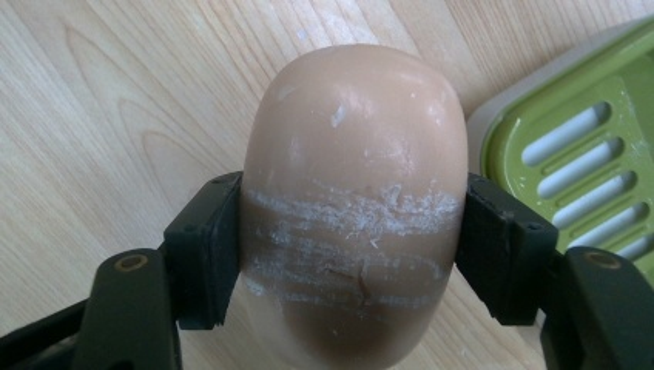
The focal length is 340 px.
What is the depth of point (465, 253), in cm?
8.9
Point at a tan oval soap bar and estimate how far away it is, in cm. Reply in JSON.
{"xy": [355, 191], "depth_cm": 7.4}
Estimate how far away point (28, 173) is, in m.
0.135
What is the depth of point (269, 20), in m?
0.130
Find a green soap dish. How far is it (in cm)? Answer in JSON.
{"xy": [571, 145], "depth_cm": 14.2}
